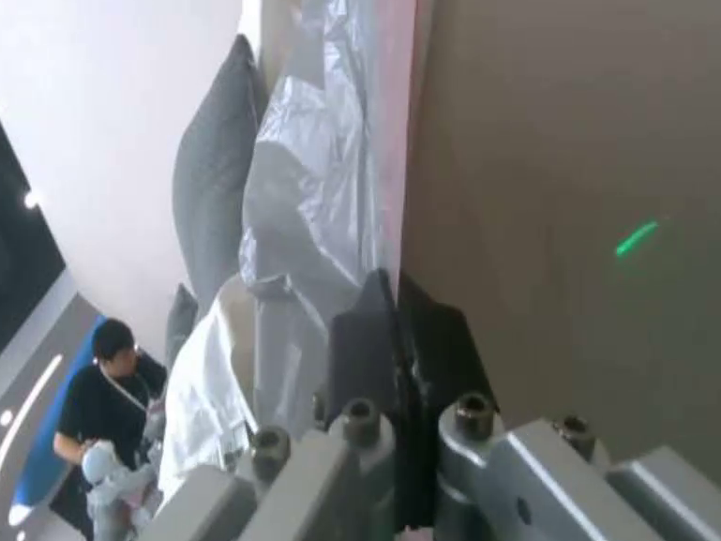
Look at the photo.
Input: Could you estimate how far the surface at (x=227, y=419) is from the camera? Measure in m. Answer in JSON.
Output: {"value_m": 0.472}
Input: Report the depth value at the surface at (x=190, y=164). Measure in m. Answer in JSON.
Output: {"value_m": 0.802}
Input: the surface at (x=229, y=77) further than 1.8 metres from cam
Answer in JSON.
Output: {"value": false}
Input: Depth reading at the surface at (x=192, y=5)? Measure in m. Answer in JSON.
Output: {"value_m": 1.043}
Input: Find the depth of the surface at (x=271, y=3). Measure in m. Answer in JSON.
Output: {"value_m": 0.811}
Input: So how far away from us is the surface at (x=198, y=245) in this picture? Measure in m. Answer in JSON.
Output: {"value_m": 0.791}
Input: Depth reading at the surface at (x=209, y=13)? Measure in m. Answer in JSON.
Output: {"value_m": 1.039}
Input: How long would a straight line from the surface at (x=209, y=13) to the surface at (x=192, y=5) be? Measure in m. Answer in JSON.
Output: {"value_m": 0.044}
